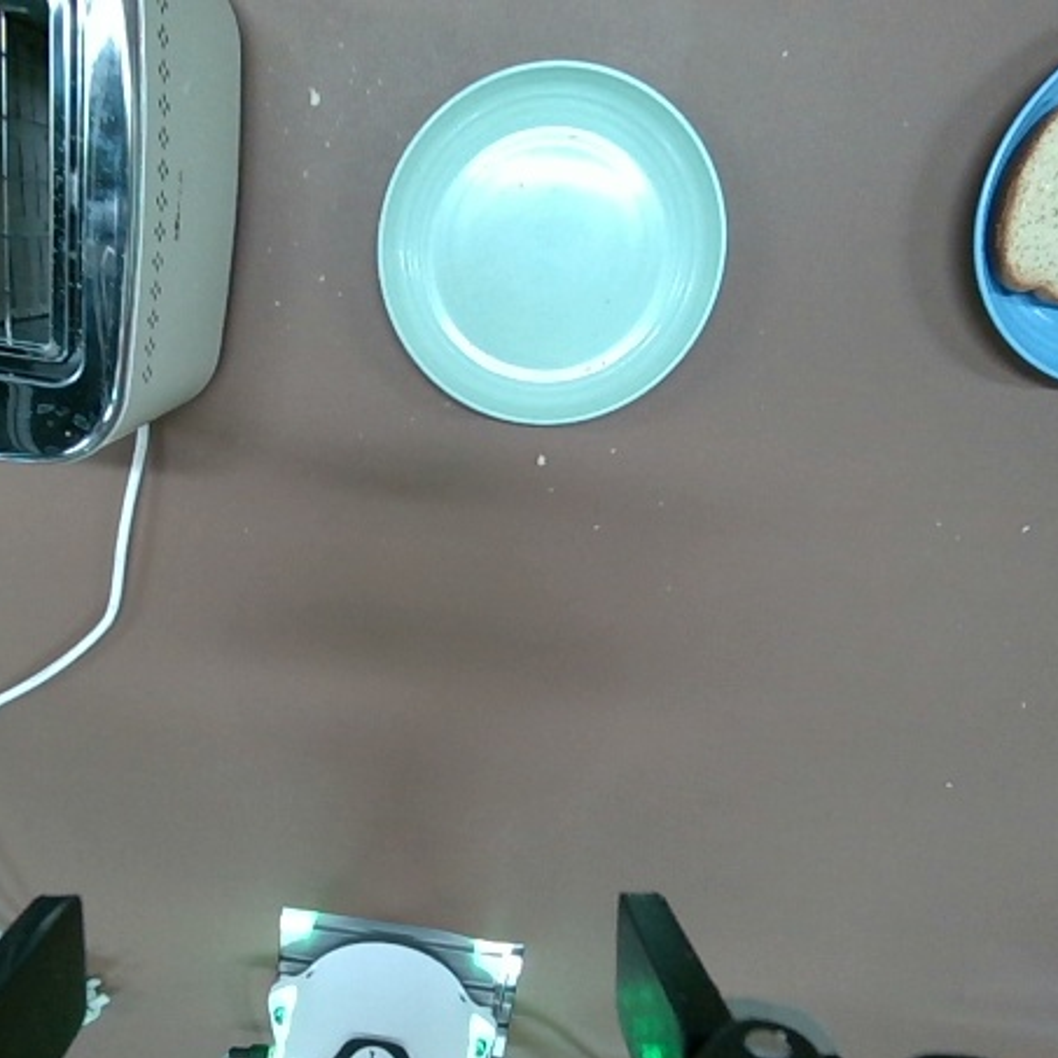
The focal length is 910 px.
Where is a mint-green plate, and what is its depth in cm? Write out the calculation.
Position in the image: (552, 227)
Opposite edges: (552, 61), (552, 423)
Size in pixels = 423 - 61 = 362 px
Physical size ~ 19.8 cm
Distance from the camera = focal length * physical size / size in pixels = 910 * 19.8 / 362 = 49.8 cm
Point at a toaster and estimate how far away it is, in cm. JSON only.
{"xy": [68, 325], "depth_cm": 39.5}
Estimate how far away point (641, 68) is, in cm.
50.3
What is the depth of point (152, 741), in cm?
67.9
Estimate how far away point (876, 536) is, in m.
0.58
